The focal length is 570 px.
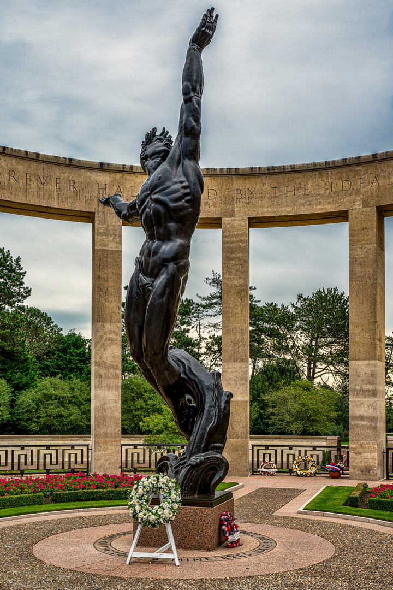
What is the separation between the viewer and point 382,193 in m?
17.4

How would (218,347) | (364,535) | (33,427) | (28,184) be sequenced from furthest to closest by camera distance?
(218,347) > (33,427) > (28,184) > (364,535)

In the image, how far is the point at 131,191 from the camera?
60.3 feet

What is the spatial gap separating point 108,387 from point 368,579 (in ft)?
39.0

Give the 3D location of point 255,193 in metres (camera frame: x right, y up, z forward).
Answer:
(1.92, 3.31, 18.62)

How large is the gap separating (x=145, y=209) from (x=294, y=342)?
110ft

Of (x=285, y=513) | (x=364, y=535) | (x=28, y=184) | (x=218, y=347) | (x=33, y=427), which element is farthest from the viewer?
(x=218, y=347)

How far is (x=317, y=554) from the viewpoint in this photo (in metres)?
7.41

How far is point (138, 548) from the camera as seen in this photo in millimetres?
7504

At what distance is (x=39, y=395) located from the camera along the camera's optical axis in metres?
33.0

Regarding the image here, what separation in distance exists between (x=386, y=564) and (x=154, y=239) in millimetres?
5140

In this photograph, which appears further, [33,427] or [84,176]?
[33,427]

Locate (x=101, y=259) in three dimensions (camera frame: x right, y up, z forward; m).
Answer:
(-2.94, 1.11, 17.72)

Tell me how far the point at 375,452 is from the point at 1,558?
39.6 feet

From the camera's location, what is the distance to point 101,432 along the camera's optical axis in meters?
17.1

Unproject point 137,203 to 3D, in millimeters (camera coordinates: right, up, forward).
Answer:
(-882, 1361, 8492)

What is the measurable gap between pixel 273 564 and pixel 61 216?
1401 centimetres

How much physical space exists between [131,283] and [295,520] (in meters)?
5.36

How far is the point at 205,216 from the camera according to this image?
1866 cm

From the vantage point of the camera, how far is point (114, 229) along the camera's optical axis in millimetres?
17969

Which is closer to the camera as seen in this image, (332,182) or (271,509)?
(271,509)

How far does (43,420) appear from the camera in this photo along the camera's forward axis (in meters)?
32.2

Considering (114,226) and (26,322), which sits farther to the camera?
(26,322)
